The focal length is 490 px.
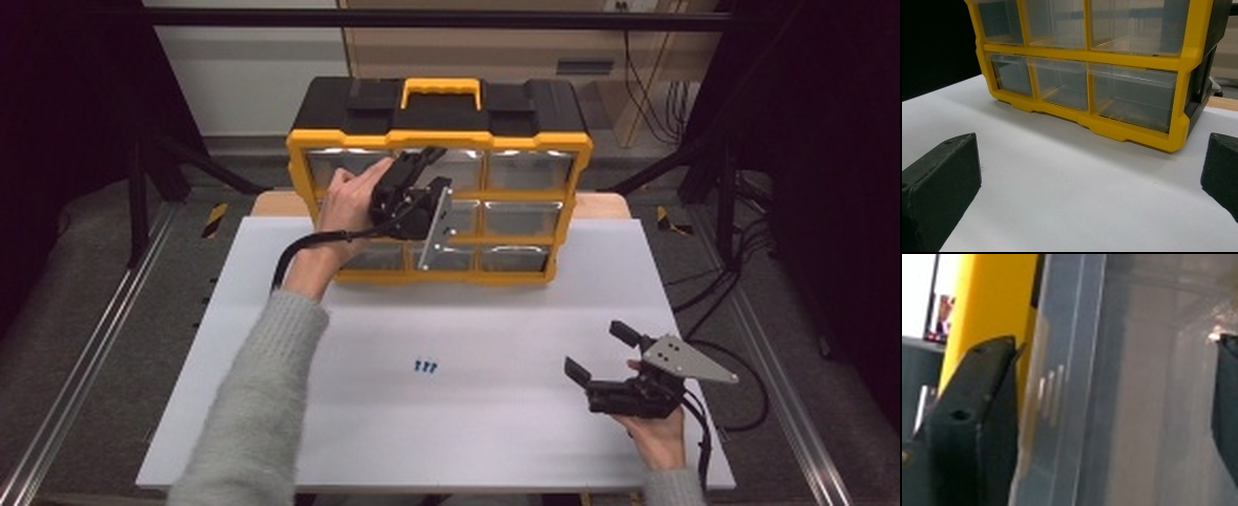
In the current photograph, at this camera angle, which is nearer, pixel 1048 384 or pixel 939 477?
pixel 939 477

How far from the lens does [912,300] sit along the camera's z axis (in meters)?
3.588

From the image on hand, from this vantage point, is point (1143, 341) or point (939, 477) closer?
point (939, 477)

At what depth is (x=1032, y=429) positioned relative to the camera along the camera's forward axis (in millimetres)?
111

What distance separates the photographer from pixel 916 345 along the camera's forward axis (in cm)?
195.5

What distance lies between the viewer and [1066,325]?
113mm

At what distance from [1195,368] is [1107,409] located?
2.4 centimetres

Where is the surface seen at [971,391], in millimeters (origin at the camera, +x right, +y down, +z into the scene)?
(-15, 2, 76)

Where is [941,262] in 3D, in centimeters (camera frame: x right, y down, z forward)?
(-43.1, -39.8, 162.6)

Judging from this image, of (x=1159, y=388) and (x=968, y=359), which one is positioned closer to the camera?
(x=968, y=359)

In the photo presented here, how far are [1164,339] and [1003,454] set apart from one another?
50 mm

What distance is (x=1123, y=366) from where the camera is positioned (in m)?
0.116

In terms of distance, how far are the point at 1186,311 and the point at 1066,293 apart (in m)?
0.029

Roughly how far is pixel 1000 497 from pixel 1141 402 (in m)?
0.045

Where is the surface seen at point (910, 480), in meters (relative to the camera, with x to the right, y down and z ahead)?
(-0.021, 0.013, 0.064)

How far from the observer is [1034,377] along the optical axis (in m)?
0.112

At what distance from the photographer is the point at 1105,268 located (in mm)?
126

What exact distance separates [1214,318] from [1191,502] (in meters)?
0.043

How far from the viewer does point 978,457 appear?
0.231ft

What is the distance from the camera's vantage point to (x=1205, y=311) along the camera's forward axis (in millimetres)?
117

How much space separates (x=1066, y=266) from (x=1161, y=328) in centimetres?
2.6
